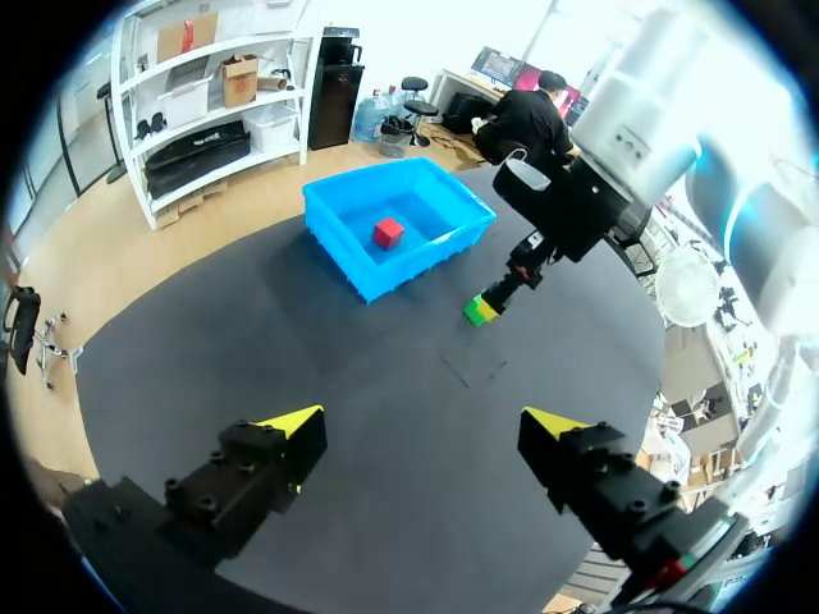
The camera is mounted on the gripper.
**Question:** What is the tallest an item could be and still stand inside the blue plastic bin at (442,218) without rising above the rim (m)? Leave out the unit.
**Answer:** 0.068

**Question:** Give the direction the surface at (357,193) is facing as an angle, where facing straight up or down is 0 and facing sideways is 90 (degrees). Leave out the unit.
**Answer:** 86

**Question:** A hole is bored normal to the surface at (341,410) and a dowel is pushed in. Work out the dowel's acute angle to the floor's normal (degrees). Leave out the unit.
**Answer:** 0

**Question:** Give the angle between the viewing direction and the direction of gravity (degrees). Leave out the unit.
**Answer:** 34

